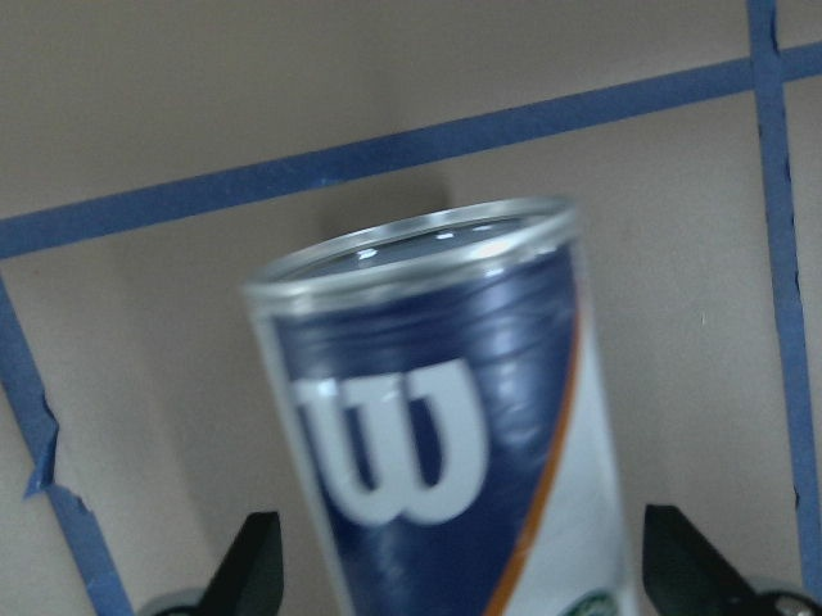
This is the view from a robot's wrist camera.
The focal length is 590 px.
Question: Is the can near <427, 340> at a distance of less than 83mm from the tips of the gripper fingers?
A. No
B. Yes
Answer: B.

